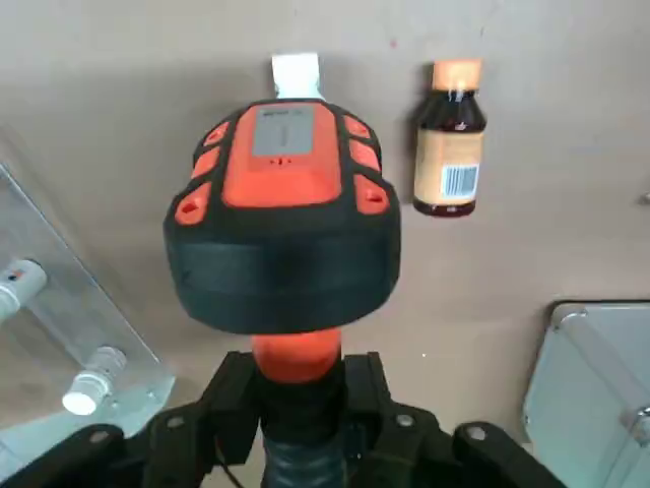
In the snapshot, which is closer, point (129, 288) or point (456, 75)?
point (456, 75)

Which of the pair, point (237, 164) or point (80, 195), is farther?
point (80, 195)

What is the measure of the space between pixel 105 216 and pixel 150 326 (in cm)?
11.4

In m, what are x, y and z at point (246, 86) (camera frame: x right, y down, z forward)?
(-0.056, -0.110, 0.267)

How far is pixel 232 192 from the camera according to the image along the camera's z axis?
0.09 m

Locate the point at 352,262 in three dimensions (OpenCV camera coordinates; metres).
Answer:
(0.005, 0.003, 0.084)

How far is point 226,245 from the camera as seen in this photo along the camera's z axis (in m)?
0.08

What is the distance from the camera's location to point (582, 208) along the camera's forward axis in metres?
0.31

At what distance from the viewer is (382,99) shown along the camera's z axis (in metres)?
0.27

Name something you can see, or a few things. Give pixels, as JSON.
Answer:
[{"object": "barcode scanner", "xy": [284, 219]}]

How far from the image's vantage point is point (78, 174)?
297mm

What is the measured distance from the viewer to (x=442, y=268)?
33.8 centimetres

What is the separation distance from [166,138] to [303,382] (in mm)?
234

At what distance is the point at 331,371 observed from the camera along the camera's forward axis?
119mm

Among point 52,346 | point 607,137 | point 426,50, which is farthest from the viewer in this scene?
point 52,346

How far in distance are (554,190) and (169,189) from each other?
29.9 cm

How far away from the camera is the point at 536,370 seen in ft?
1.23

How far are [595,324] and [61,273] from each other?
458 millimetres
